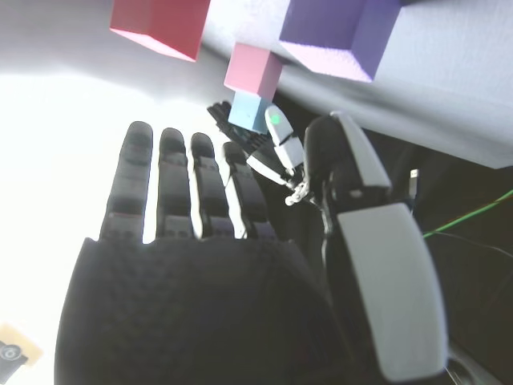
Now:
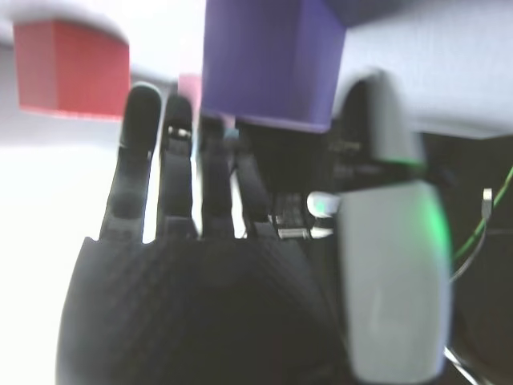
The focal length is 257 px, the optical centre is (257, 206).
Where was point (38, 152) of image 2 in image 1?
[95, 87]
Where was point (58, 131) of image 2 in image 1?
[115, 73]
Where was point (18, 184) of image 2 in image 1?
[71, 111]
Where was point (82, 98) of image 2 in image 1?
[166, 30]
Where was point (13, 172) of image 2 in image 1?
[70, 99]
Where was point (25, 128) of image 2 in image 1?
[89, 63]
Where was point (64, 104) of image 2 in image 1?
[152, 31]
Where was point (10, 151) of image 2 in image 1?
[72, 80]
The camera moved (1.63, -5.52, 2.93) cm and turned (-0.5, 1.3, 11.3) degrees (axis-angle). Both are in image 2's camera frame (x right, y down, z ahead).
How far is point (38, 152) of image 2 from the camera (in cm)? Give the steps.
Same point in image 1: (95, 87)
Lens distortion: too large to triangulate
Depth by eye ≈ 33.2 cm
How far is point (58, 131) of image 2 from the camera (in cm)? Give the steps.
Same point in image 1: (115, 73)
Lens distortion: too large to triangulate
Depth by eye ≈ 34.6 cm
